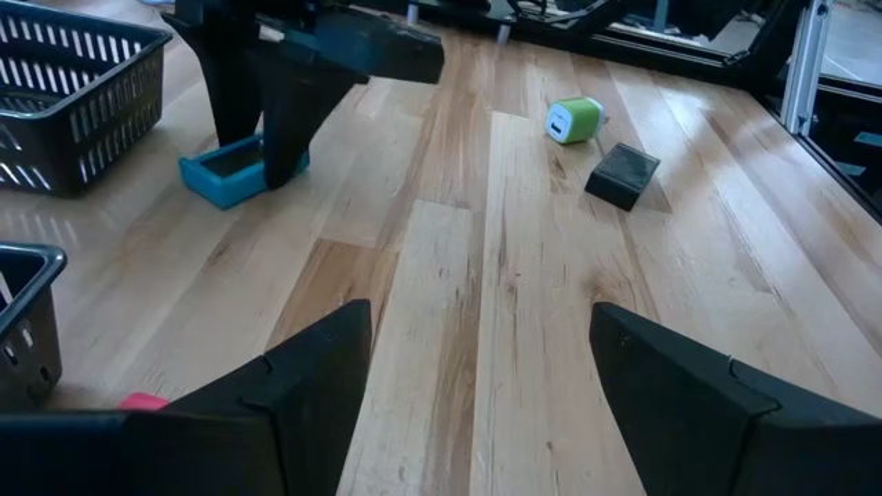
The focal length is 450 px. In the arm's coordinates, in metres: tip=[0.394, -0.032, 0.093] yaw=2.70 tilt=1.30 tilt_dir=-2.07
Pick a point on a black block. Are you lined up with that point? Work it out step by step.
Black block: at (620, 178)
Where the gripper would land, going straight down: (428, 487)
Gap right in the picture ≈ 0.119 m
Gap up in the picture ≈ 0.197 m
Picture right, in the arm's axes = (cos(yaw), sin(yaw)) = (cos(2.70), sin(2.70)) = (-0.904, 0.427)
Picture up, in the arm's axes = (-sin(yaw), cos(yaw)) = (-0.427, -0.904)
Move = gap right × picture right + gap up × picture up = 0.119 × (-0.904, 0.427) + 0.197 × (-0.427, -0.904) = (-0.192, -0.127) m
New position = tip + move = (0.394, -0.032) + (-0.192, -0.127) = (0.202, -0.159) m
Length of the move = √((-0.192)² + (-0.127)²) = 0.230 m
Lined up (within 0.02 m)? 0.230 ≥ 0.02, so no
